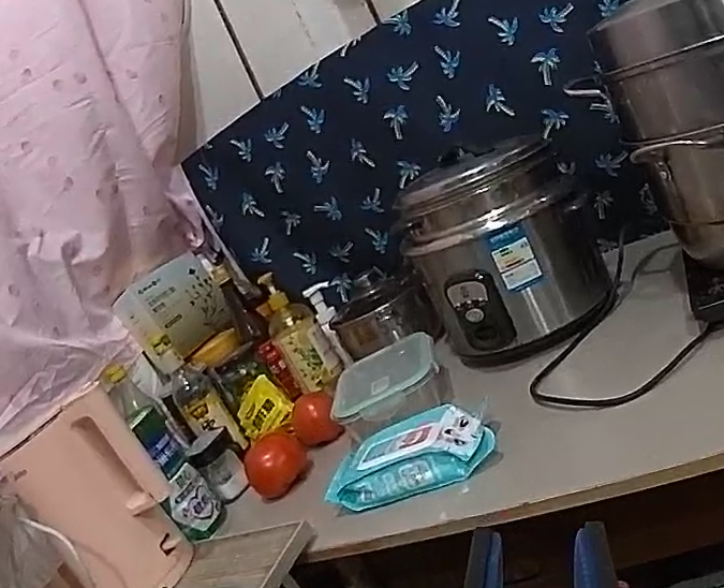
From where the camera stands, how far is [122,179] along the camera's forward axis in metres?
1.141

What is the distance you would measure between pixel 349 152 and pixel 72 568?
797mm

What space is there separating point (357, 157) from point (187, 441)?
1.811ft

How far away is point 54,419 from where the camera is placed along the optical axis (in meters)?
0.675

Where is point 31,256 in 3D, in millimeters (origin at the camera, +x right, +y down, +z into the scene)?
(-543, -75, 987)

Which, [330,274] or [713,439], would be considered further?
[330,274]

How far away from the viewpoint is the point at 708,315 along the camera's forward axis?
2.097 feet

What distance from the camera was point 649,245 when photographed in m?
1.019

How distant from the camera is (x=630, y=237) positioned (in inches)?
41.44

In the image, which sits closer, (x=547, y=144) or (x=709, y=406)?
(x=709, y=406)

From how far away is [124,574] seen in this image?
2.237ft

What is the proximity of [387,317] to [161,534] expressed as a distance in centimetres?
51.3

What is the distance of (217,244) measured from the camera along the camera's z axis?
134.7 cm

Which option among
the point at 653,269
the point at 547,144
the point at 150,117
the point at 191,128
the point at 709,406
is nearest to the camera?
the point at 709,406

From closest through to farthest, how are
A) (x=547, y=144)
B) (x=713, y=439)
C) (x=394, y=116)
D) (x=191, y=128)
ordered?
(x=713, y=439) → (x=547, y=144) → (x=394, y=116) → (x=191, y=128)

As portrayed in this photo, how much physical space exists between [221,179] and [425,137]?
0.428 meters

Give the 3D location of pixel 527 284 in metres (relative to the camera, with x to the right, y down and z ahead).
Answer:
(0.204, -0.013, 0.810)

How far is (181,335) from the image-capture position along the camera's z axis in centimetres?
117.2

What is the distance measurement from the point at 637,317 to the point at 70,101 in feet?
3.205

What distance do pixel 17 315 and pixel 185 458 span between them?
340 mm

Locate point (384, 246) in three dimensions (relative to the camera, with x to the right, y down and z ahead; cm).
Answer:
(4.0, -8.7, 122.8)

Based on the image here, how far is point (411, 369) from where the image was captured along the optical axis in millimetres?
837

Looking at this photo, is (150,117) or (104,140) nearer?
(104,140)
